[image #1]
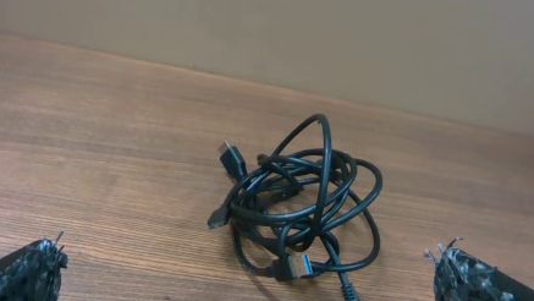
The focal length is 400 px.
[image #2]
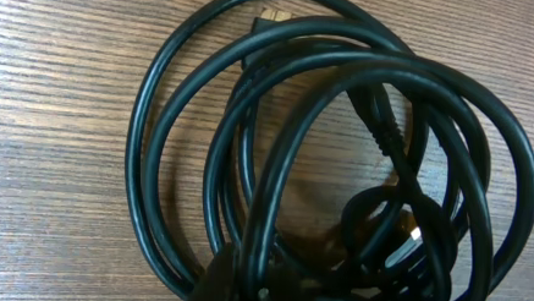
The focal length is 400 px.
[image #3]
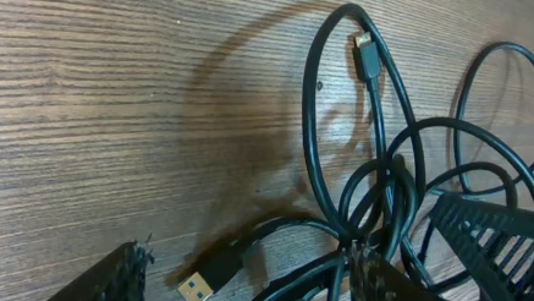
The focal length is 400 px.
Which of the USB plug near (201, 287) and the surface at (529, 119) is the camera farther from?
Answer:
The more distant is the surface at (529, 119).
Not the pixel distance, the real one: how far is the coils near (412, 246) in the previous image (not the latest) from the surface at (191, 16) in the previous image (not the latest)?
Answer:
The distance is about 0.128 m.
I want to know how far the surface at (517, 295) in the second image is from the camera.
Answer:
Roughly 0.221 m from the viewpoint.
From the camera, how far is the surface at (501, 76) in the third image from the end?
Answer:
0.641 m from the camera.
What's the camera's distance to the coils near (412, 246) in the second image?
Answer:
Approximately 0.169 m.
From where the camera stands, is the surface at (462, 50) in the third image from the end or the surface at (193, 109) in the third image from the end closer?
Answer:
The surface at (193, 109) in the third image from the end is closer.
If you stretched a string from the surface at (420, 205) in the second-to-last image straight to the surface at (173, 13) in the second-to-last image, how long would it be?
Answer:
My estimate is 0.116 m.
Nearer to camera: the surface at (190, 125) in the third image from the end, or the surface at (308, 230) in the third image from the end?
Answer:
Looks like the surface at (308, 230) in the third image from the end.
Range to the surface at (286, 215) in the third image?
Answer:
Looks like 0.223 m.
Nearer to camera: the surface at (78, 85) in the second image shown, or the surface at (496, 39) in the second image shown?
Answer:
Should be the surface at (78, 85) in the second image shown.
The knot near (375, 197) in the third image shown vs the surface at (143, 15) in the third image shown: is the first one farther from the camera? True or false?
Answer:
true
